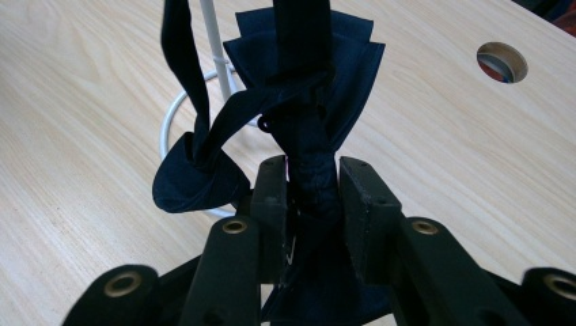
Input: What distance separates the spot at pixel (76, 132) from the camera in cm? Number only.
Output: 23.5
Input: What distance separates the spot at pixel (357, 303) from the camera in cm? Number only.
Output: 9.0
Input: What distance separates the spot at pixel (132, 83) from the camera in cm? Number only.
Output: 25.4
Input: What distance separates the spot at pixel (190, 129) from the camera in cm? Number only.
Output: 24.1
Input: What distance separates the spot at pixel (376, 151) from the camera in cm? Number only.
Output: 24.3
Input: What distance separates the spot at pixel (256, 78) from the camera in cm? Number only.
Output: 9.3
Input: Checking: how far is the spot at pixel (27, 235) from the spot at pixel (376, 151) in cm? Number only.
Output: 26.5
